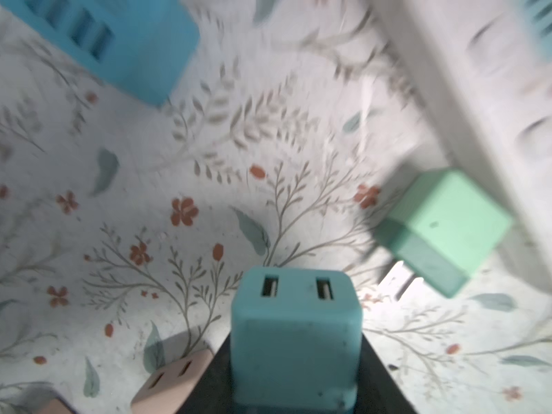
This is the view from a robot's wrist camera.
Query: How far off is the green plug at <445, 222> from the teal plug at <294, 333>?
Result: Around 82 millimetres.
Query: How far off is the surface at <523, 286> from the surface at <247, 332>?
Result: Around 160 millimetres.
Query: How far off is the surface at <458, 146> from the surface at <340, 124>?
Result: Around 59 millimetres.
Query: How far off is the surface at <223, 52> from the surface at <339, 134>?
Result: Around 75 millimetres.
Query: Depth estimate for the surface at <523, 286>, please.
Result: Around 122 millimetres.
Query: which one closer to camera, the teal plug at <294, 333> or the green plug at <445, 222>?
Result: The teal plug.
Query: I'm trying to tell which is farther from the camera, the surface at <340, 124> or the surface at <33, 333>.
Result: The surface at <33, 333>.
